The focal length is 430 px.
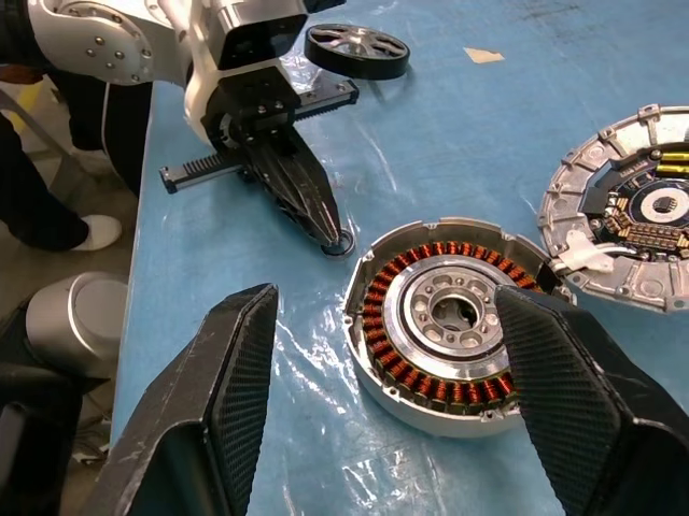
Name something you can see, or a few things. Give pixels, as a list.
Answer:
- small dark O-ring (342, 244)

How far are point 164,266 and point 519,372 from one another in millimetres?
220

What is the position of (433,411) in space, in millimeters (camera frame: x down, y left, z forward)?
(57, -35, 160)

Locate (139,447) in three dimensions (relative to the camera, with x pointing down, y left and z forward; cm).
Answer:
(2.6, 2.7, 5.8)

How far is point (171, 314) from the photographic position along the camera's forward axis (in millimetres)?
234

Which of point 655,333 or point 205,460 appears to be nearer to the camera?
point 205,460

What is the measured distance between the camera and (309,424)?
189 millimetres

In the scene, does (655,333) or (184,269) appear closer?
(655,333)

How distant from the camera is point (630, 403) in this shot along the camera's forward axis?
61mm

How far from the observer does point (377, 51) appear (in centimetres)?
33.4

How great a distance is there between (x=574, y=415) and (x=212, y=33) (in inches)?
8.12

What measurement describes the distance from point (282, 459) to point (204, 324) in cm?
12.4

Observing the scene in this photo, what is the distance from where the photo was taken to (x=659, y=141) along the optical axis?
17.2 centimetres

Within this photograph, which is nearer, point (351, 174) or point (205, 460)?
point (205, 460)

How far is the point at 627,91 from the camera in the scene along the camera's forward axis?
31.0 centimetres

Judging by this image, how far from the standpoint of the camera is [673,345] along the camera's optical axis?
0.618 feet

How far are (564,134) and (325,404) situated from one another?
240 mm

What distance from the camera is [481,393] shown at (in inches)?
6.11
